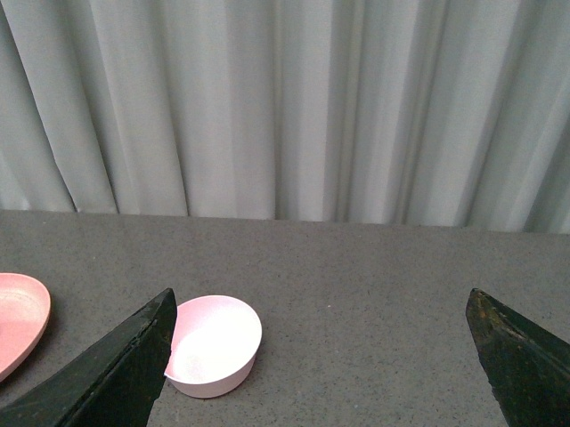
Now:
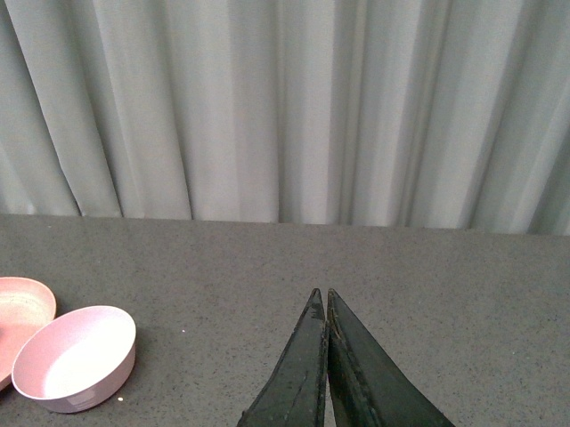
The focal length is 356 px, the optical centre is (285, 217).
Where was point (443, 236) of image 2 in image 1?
[440, 233]
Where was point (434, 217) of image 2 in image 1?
[430, 215]
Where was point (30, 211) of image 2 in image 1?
[25, 207]
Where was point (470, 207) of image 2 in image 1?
[466, 205]
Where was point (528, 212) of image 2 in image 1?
[524, 210]
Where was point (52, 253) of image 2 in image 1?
[47, 250]
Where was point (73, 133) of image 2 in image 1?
[68, 129]
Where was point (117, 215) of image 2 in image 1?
[112, 211]
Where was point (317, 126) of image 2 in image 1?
[314, 123]
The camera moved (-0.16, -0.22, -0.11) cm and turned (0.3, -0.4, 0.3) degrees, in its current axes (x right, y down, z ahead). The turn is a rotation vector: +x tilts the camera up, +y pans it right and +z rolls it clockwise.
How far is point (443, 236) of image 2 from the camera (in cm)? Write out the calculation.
In image 1: (440, 233)
Lens distortion: small
Corrected for the turn = (440, 233) rotated by (-0.3, 0.4, -0.3) degrees = (443, 234)
Shift in y = 234 − 236 = -2 px, too small to triangulate
Depth ≈ 66.2 cm
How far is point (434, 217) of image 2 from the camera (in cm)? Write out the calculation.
In image 1: (430, 215)
Lens distortion: small
Corrected for the turn = (430, 215) rotated by (-0.3, 0.4, -0.3) degrees = (433, 216)
Shift in x = 433 − 434 = -1 px, too small to triangulate
Depth ≈ 71.1 cm
